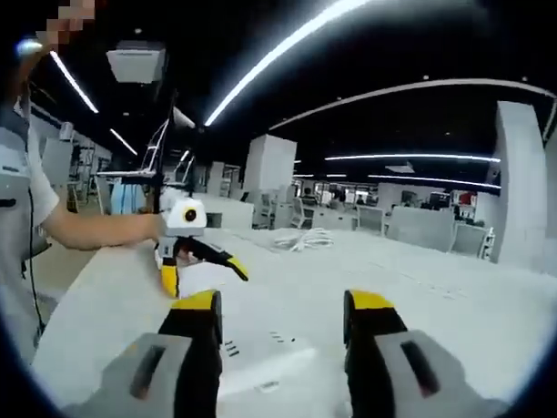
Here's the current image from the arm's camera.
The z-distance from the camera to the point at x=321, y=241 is 63.3 cm.
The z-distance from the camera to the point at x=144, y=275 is 24.5 cm.
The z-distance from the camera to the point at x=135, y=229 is 34.2 cm.
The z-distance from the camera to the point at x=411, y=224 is 102.2 cm.
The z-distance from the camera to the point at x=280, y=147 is 424.1 cm.
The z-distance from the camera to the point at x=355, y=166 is 477.7 cm.
